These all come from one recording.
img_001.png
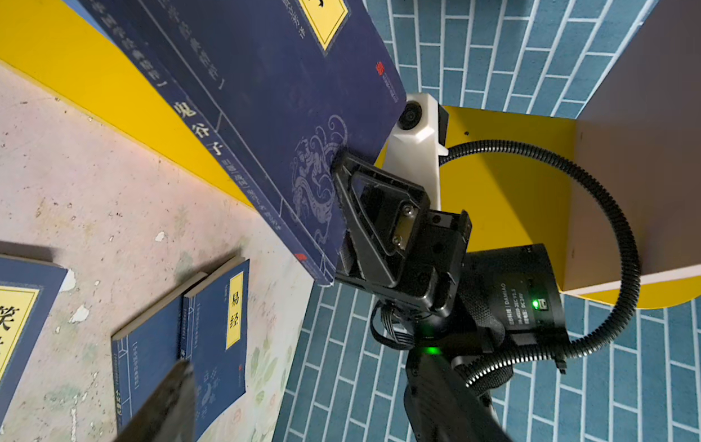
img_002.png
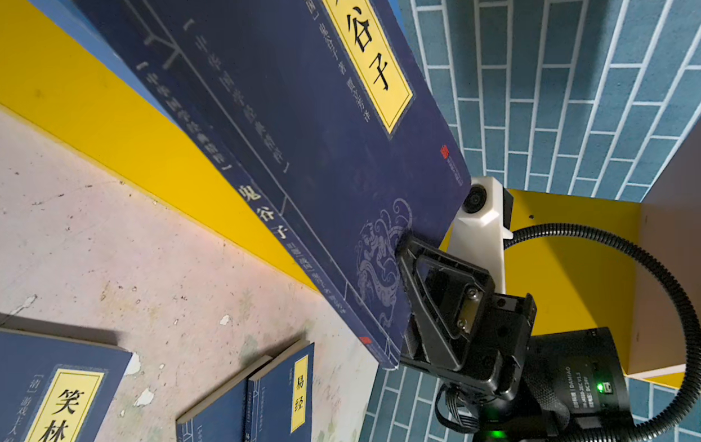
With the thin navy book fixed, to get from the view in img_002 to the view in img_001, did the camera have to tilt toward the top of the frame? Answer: No.
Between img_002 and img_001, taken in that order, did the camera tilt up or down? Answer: Down.
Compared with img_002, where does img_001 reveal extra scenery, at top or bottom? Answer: Bottom.
